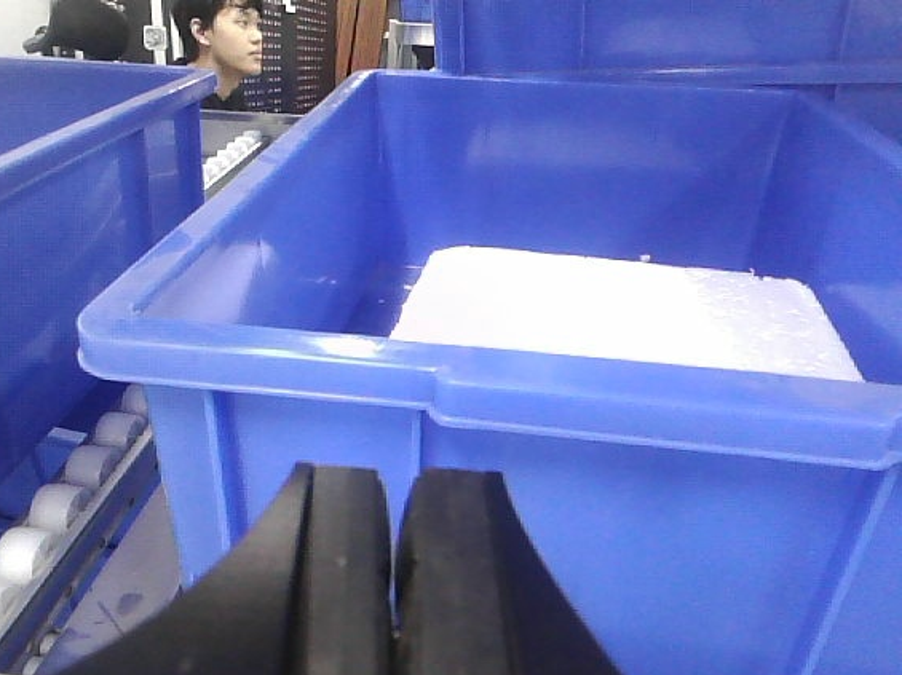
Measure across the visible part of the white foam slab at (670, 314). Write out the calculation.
Real size ≈ 23.8 cm
Edges: (411, 291), (836, 329)
Apparent size = √((836 - 411)² + (329 - 291)²) = 427 px
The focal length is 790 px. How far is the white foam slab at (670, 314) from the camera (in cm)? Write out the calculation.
Depth = focal length · real size / apparent size = 790 · 23.8 / 427 = 44.0 cm
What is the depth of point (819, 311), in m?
0.458
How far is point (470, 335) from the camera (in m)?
0.438
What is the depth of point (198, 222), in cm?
31.5
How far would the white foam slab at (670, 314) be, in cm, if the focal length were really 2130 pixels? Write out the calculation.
Depth = focal length · real size / apparent size = 2130 · 23.8 / 427 = 118.7 cm
